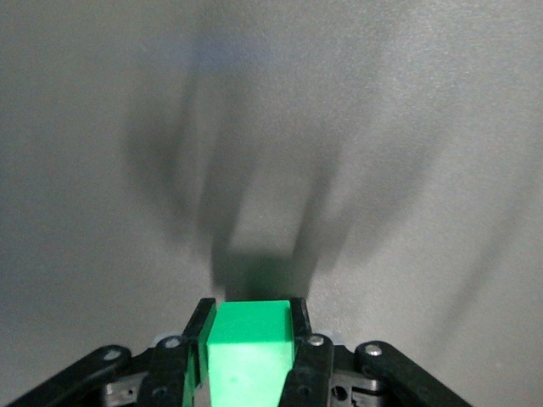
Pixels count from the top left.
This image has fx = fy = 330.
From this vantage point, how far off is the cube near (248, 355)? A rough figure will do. 125 mm.
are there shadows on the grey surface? Yes, there are dark blurry shadows on it.
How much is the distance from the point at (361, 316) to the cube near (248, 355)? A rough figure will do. 67 mm.
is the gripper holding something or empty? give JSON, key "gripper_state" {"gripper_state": "holding"}
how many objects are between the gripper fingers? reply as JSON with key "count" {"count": 1}
